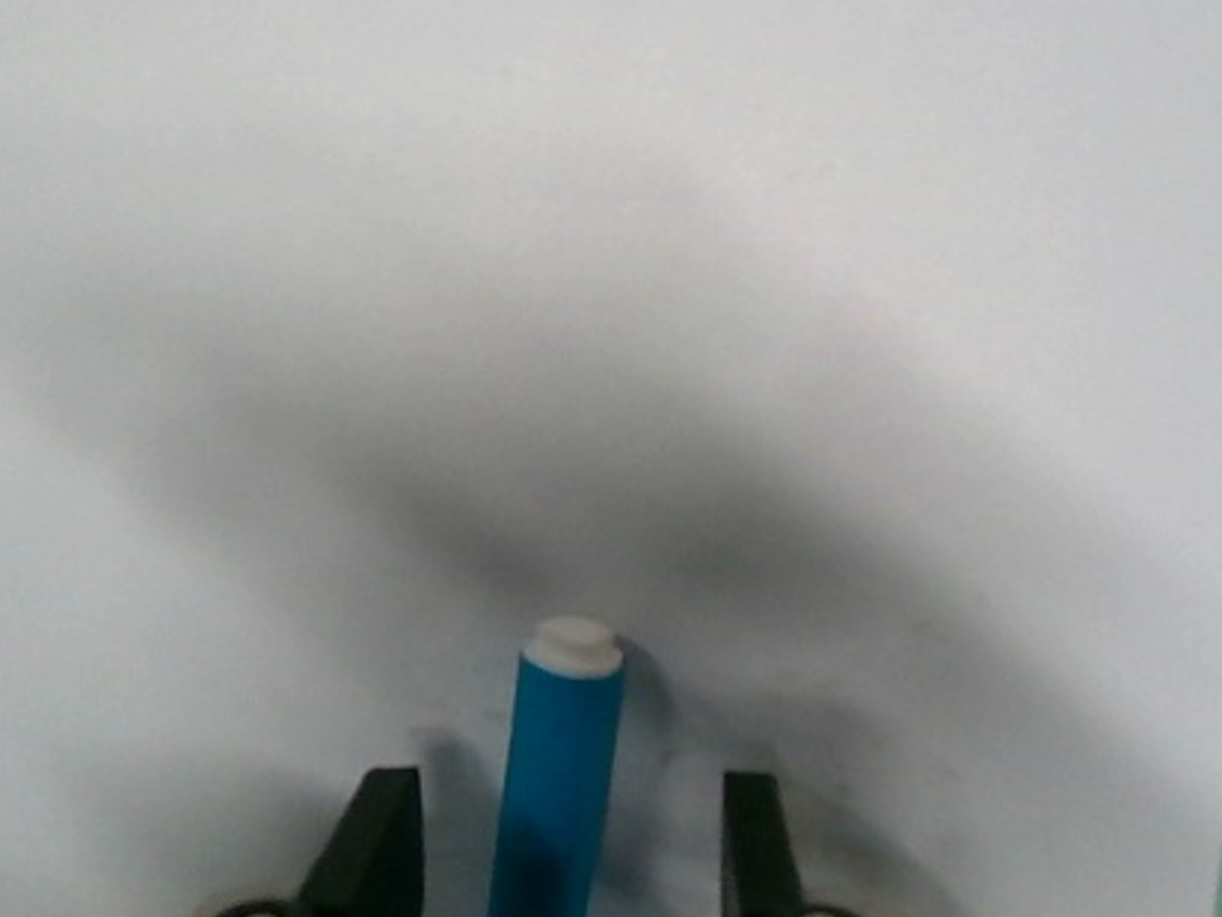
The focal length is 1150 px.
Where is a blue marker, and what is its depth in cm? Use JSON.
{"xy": [544, 868], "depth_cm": 17.0}
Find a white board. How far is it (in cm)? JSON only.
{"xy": [648, 152], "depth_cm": 17.5}
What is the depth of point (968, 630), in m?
0.179
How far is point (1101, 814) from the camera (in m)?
0.181
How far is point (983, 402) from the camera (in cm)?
17.6
